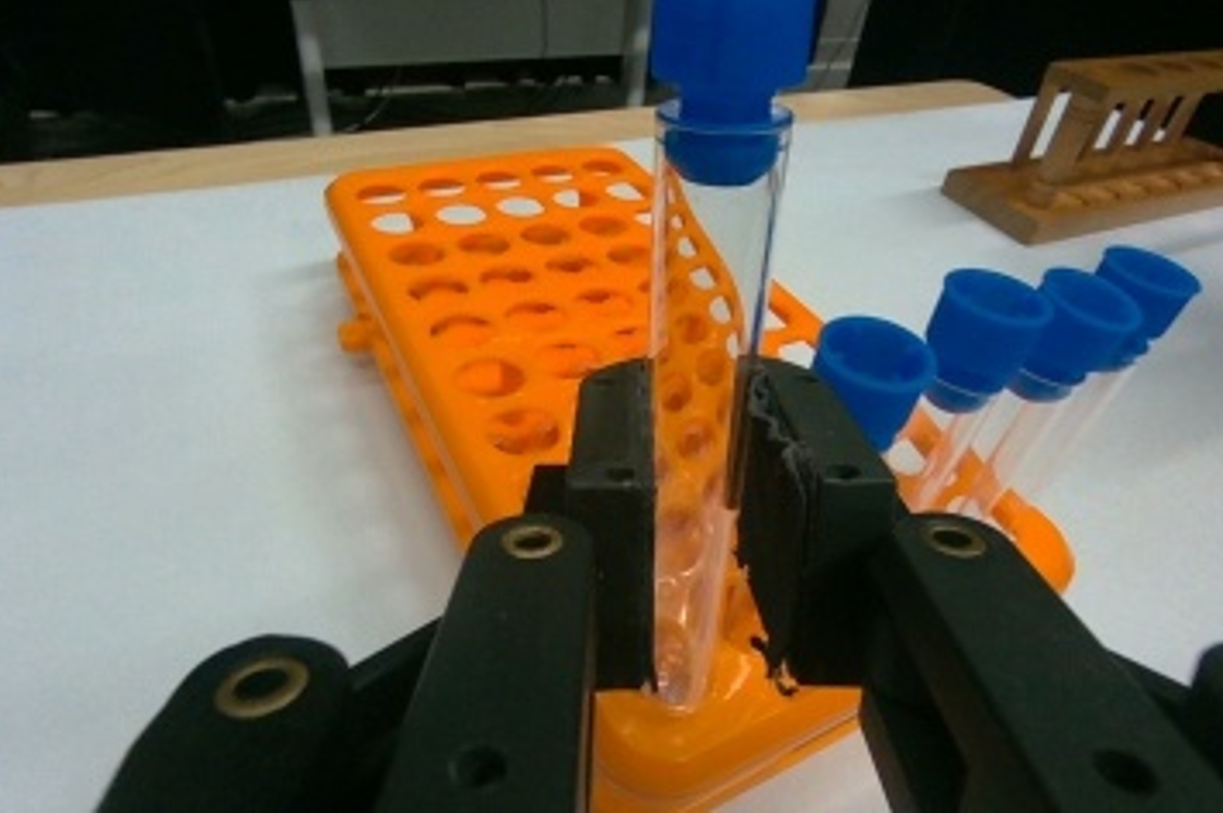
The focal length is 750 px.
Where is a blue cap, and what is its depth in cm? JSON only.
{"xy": [873, 363], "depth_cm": 9.0}
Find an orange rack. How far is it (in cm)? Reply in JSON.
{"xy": [497, 246], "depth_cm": 25.7}
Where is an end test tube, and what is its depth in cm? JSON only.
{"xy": [1097, 315], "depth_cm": 12.2}
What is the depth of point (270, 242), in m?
0.327
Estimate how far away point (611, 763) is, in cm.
13.0
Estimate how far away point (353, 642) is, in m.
0.190
